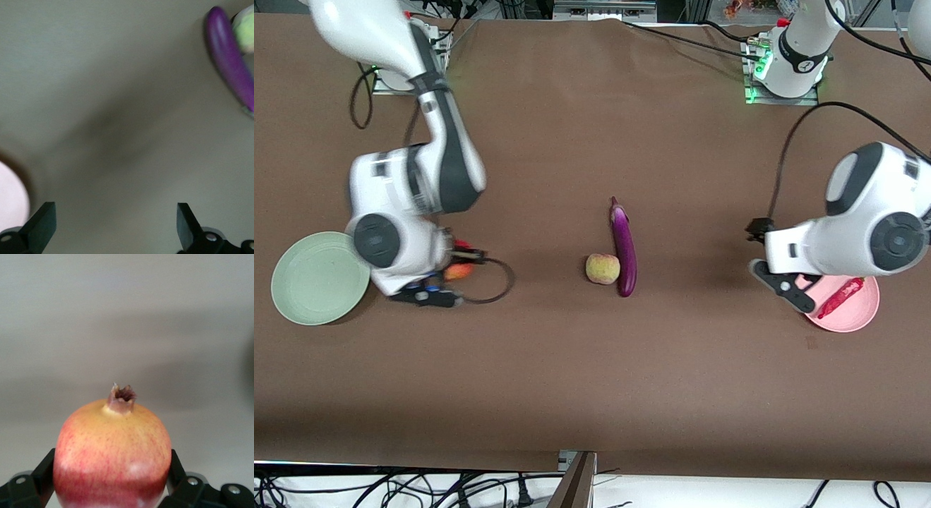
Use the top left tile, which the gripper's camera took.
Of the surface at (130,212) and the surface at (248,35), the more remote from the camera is the surface at (130,212).
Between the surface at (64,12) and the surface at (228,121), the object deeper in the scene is the surface at (228,121).
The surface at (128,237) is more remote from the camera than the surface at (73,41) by 118mm.
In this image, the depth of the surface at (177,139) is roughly 377mm.
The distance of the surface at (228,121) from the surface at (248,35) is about 154mm.
